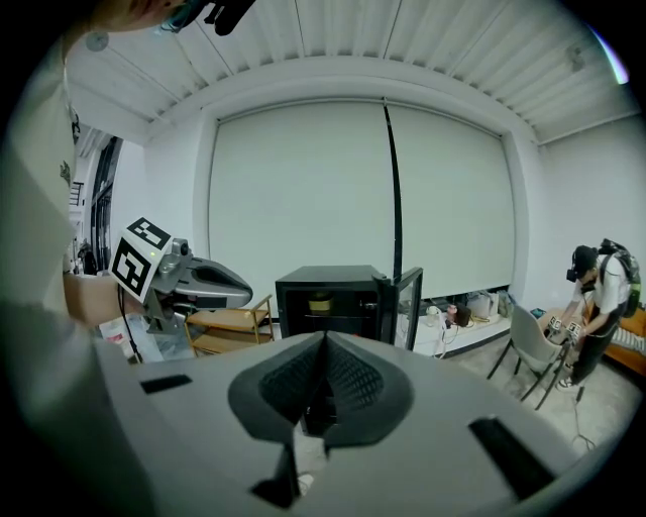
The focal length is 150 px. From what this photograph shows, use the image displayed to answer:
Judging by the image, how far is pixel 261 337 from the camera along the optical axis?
1073mm

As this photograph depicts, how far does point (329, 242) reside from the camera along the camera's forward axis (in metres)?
1.279

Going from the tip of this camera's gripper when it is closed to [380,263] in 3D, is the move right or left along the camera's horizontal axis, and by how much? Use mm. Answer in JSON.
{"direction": "right", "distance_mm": 480}

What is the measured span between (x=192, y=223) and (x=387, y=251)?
1750 mm

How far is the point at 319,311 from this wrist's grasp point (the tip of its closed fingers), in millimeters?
601

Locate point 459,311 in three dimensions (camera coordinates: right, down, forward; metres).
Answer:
(1.262, 0.511, 1.121)

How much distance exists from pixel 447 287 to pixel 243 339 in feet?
6.370

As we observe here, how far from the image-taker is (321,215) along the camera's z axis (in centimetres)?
125.6

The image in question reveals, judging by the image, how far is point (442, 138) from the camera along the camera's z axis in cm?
111.6

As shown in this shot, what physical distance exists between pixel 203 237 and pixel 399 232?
1808 mm

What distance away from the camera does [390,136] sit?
45.25 inches

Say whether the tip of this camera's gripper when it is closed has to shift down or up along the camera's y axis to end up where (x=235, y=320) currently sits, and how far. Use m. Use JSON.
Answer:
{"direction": "down", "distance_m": 0.395}

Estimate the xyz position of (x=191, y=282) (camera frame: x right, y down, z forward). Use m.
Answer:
(-0.177, 0.033, 0.162)

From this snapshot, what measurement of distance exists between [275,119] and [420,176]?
1500 mm

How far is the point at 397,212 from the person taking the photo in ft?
4.060

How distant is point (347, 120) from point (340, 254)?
1.282 m

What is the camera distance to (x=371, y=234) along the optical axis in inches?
49.78

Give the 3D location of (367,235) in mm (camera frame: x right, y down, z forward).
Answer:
(359, -183, 1266)

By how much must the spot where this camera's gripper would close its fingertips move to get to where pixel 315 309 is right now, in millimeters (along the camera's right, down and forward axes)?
(-40, 187, 574)

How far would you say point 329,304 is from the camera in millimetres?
675

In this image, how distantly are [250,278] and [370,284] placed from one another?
3.930 feet

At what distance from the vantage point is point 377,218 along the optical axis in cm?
124.8
